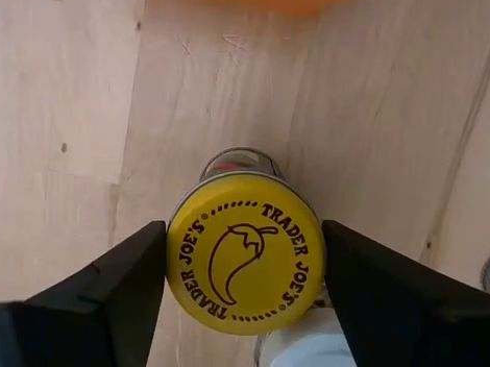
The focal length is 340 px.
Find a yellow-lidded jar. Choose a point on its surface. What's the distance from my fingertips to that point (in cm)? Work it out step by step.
Where the fingertips would meet: pixel (241, 241), depth ≈ 11.0 cm
Yellow-lidded jar: pixel (245, 265), depth ≈ 9.6 cm
Forward = object depth − fingertip depth = 9.6 − 11.0 = -1.4 cm
Right of the fingertips ≈ 0.0 cm
Down from the fingertips ≈ 0.5 cm
Straight-line distance = √(forward² + right² + down²) = √((-1.4)² + 0.0² + 0.5²) = 1.5 cm
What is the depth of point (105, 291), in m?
0.06
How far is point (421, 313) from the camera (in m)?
0.06
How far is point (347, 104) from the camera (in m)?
0.19
